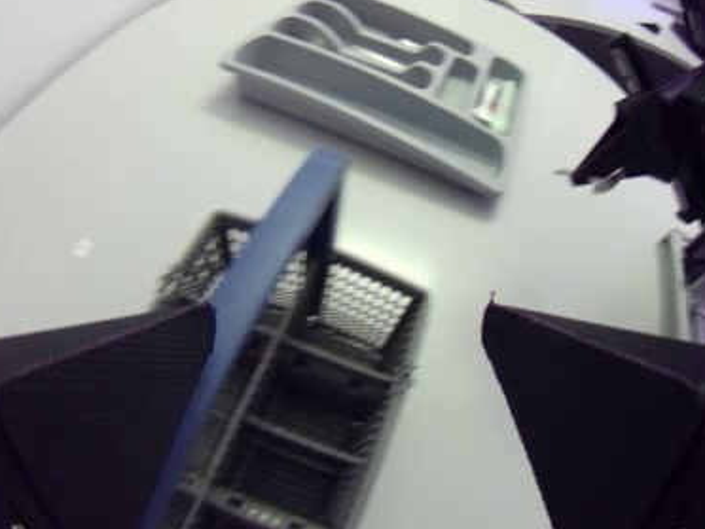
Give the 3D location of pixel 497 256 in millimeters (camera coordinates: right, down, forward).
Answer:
(149, -6, 425)

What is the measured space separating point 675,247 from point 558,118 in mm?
266

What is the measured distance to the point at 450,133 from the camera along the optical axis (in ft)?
1.599

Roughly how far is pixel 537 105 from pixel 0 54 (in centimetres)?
78.1

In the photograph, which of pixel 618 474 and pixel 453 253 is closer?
pixel 618 474

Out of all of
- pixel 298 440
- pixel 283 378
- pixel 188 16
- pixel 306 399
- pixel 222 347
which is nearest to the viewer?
pixel 222 347

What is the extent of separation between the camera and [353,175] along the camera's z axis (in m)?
0.453

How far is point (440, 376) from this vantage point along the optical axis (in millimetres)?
355

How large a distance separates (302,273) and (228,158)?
0.234 m

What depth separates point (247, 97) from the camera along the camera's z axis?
488mm

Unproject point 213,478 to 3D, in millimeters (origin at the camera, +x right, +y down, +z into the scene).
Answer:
(-70, 111, 192)

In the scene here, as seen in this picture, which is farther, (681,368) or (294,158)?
(294,158)

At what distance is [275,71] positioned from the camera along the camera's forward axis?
517 mm

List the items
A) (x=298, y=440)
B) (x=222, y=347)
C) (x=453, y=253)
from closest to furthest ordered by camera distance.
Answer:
1. (x=222, y=347)
2. (x=298, y=440)
3. (x=453, y=253)

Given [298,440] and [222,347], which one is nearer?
[222,347]

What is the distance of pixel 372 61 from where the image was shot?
52.8cm

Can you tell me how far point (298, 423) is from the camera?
315mm

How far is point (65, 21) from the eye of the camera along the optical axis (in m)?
0.458

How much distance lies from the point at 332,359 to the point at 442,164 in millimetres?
264

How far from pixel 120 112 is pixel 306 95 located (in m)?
0.245

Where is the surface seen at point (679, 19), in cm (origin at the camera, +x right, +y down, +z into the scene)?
(125.8, -88.0, 107.6)

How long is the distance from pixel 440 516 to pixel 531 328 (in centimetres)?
28.3

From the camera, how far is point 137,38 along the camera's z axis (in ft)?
1.776
